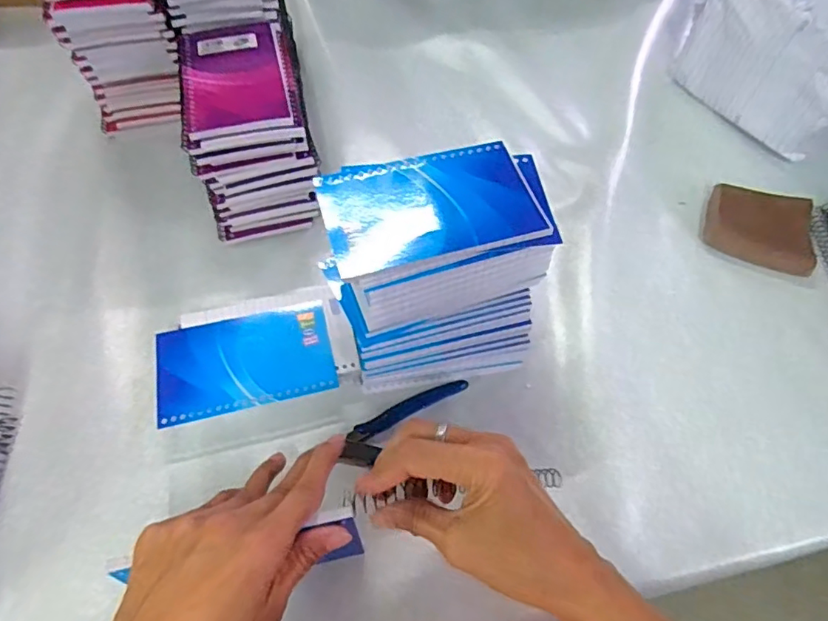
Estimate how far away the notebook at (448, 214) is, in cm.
34.3
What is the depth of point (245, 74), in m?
0.45
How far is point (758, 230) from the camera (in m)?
0.49
